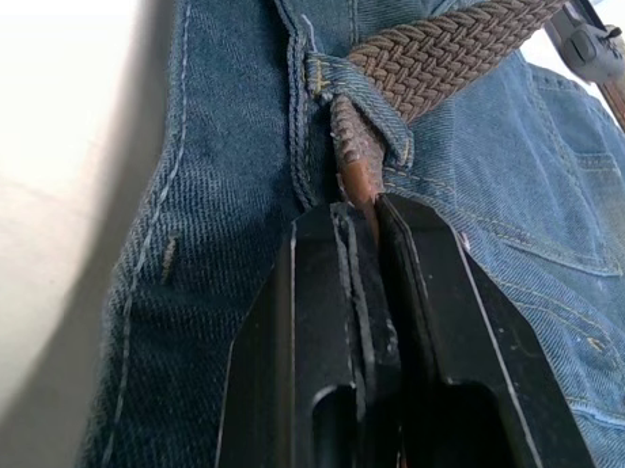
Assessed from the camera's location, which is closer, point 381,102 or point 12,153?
point 12,153

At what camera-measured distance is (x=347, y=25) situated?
0.497ft

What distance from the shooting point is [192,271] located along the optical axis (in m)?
0.09

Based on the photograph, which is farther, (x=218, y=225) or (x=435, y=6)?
(x=435, y=6)

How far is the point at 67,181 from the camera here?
0.10 m

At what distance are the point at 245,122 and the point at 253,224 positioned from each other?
0.02 meters

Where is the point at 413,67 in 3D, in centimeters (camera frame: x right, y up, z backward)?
(2.8, 4.6, -14.4)

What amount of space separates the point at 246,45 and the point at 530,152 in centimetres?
17.4

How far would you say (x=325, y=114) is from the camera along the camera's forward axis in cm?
12.5

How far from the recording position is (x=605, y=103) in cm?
58.9

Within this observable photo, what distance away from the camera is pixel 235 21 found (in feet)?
0.41

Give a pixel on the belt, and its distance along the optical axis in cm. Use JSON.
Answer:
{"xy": [461, 50], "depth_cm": 14.6}

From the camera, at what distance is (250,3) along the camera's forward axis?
0.428 ft

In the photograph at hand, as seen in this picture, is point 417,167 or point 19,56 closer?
point 19,56

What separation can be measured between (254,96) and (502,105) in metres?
0.17

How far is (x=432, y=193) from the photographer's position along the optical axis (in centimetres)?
15.5

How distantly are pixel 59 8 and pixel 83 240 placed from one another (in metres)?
0.06

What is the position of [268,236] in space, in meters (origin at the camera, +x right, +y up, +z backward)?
(-0.008, 0.000, -0.105)
